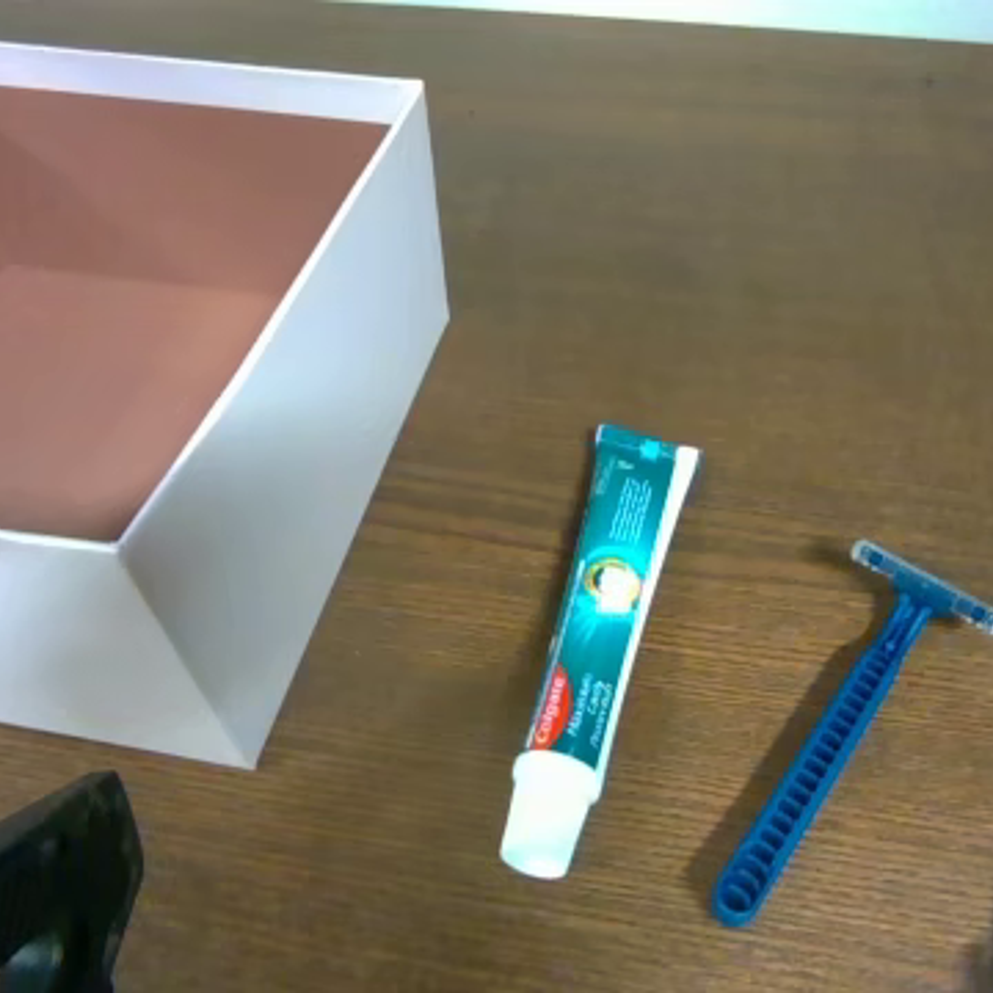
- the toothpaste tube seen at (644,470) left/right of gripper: right
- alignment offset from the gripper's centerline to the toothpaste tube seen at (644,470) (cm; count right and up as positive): [2.3, -4.0]
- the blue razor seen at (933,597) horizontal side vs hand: right
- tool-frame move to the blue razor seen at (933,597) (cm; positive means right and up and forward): [10.3, -6.1, 14.7]
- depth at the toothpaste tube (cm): 28.3
